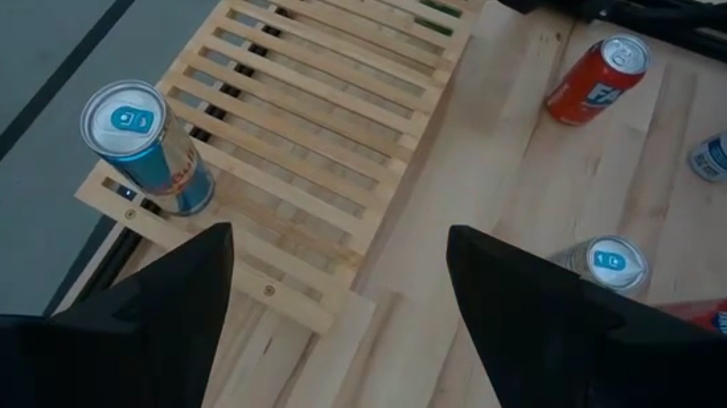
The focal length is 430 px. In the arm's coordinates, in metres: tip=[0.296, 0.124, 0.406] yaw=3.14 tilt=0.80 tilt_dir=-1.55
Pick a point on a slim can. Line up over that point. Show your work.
Slim can: at (131, 130)
Spot straight below the gripper: (332, 351)
Gap right in the picture ~ -0.119 m
Gap up in the picture ~ 0.103 m
Picture right, in the arm's axes = (cos(yaw), sin(yaw)) = (cos(3.14), sin(3.14)) = (-1.000, 0.002)
Picture up, in the arm's axes = (-sin(yaw), cos(yaw)) = (-0.002, -1.000)
Move = gap right * picture right + gap up * picture up = -0.119 * (-1.000, 0.002) + 0.103 * (-0.002, -1.000) = (0.119, -0.103) m
Target = tip + move = (0.296, 0.124) + (0.119, -0.103) = (0.415, 0.021) m
Length of the move = sqrt(0.119**2 + (-0.103)**2) = 0.157 m
Lined up before moving (within 0.02 m)? 0.157 >= 0.02, so no
